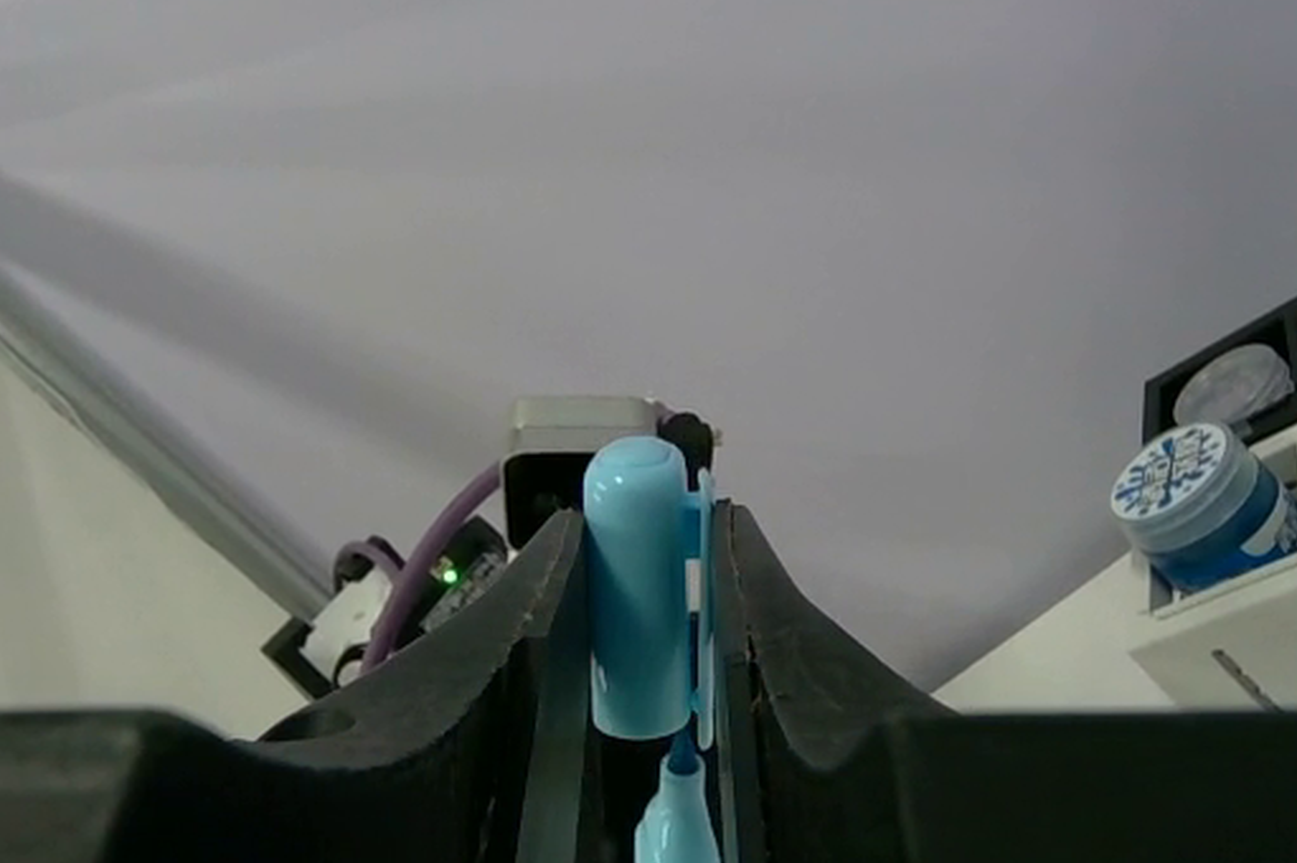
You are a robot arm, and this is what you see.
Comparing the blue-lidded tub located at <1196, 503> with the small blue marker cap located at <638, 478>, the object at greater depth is the blue-lidded tub.
